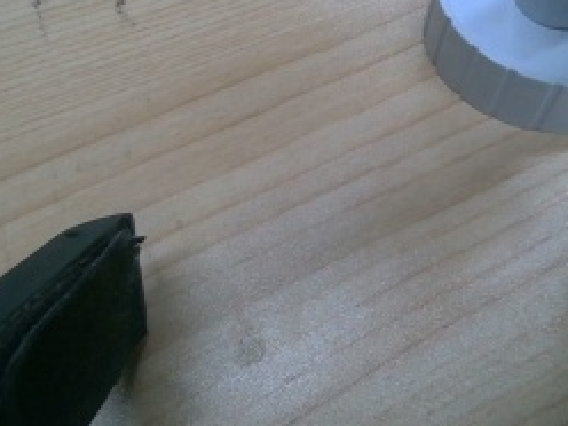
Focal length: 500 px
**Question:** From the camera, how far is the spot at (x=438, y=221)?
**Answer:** 10.3 cm

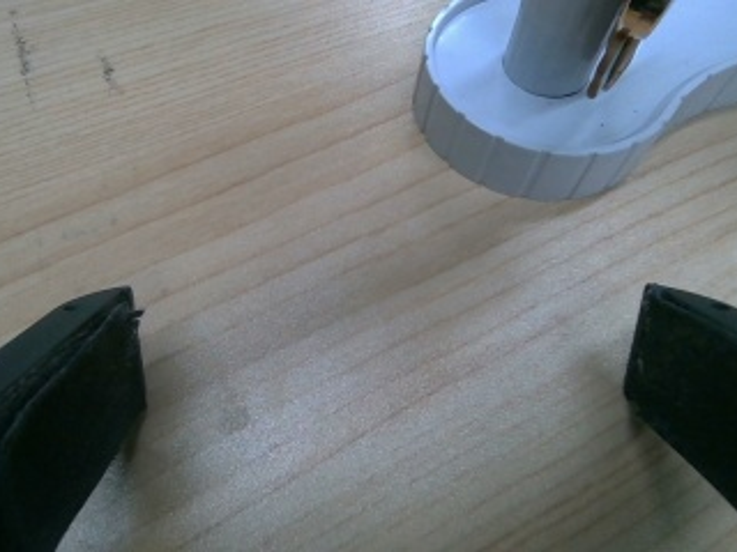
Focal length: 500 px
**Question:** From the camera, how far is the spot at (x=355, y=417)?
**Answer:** 9.4 cm

